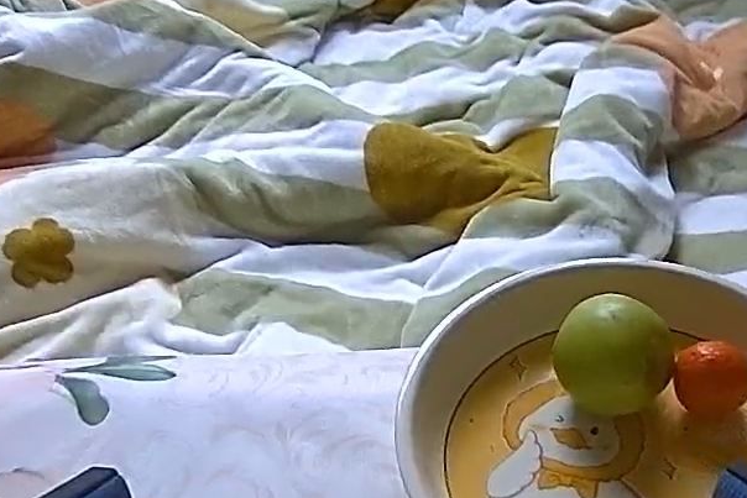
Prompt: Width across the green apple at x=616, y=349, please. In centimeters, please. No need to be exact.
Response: Roughly 5 centimeters

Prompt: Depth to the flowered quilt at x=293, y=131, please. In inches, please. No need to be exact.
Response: Roughly 33 inches

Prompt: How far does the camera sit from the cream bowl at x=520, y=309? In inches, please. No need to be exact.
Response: Roughly 17 inches

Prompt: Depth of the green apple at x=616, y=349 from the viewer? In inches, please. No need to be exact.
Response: Roughly 15 inches

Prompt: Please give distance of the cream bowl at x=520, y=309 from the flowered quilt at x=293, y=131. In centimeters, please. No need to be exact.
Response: Roughly 47 centimeters

